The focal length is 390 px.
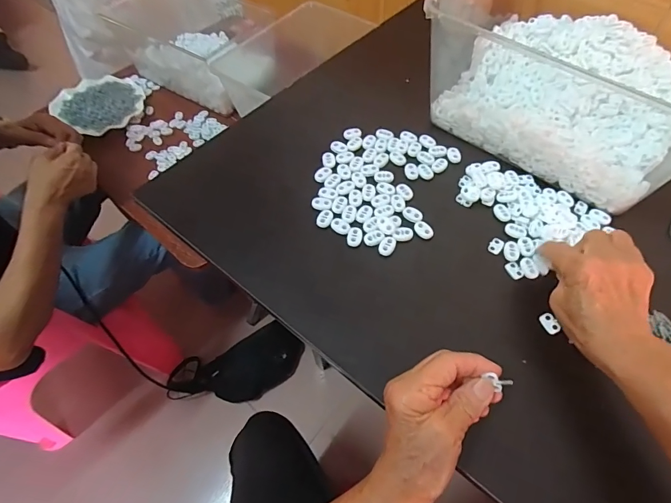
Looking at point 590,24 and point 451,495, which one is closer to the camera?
point 590,24

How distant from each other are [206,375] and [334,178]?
2.640 ft

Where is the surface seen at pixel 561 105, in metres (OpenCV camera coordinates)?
(0.266, -0.171, 0.435)

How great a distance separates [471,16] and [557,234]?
0.360 metres

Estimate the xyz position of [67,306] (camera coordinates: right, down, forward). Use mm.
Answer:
(-492, 101, 745)

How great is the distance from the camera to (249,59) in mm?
803

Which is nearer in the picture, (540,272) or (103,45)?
(540,272)

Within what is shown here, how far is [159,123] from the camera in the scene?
0.833 metres

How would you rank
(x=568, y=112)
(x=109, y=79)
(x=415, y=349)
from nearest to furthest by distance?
(x=415, y=349), (x=568, y=112), (x=109, y=79)

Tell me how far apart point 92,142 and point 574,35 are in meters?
0.822

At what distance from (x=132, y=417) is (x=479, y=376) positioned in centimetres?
105.4

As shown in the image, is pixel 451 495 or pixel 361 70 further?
pixel 451 495

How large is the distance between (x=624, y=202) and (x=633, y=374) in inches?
8.40

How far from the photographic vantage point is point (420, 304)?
36.9 cm

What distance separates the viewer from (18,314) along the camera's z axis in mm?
606

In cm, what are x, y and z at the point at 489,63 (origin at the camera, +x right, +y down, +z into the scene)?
(20.3, -24.8, 49.4)

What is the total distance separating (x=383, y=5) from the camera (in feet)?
2.475

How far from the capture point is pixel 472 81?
1.642ft

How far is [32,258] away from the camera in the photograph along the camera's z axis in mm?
622

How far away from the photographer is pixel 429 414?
0.260 m

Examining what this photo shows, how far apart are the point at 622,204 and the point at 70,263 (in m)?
0.940

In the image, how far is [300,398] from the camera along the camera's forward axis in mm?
1051

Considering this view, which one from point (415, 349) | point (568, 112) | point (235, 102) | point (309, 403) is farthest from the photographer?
point (309, 403)
